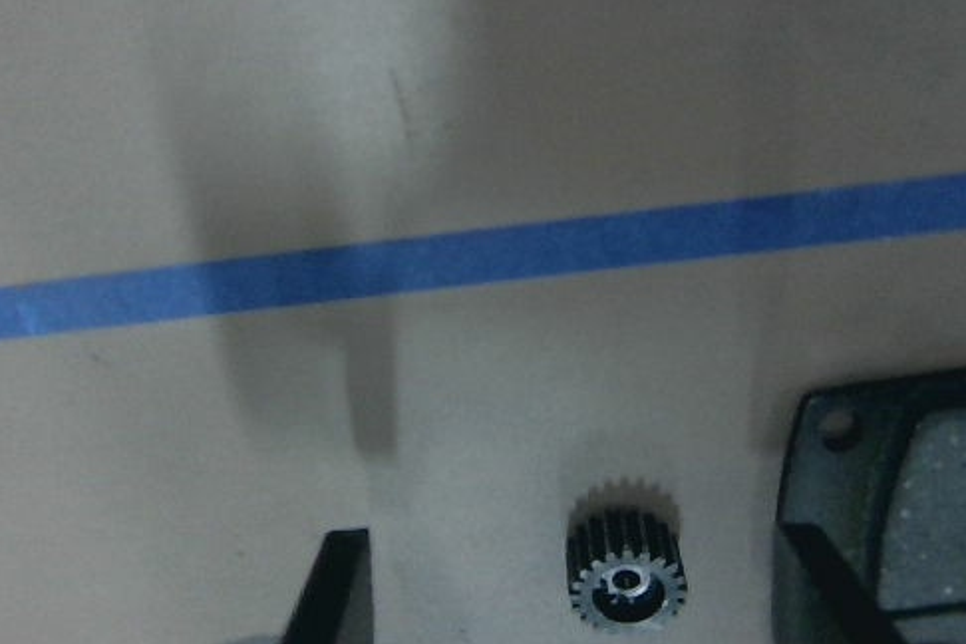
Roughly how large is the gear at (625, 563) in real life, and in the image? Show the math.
Real span ≈ 2.2 cm
Edges: (623, 507), (629, 626)
Apparent span = √((629 - 623)² + (626 - 507)²) = 119 px
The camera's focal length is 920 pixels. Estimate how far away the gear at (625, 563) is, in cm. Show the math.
Depth = focal length · real span / apparent span = 920 · 2.2 / 119 = 17.0 cm
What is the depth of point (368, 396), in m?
0.164
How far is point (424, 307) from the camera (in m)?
0.157
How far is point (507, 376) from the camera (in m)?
0.162
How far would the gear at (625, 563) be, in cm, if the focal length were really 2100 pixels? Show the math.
Depth = focal length · real span / apparent span = 2100 · 2.2 / 119 = 38.8 cm
